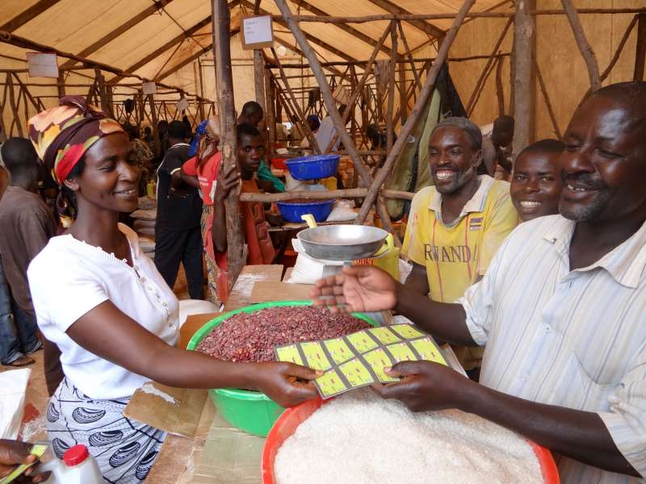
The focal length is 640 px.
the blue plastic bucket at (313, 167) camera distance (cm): 405
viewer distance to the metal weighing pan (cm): 193
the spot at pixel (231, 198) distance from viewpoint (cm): 324
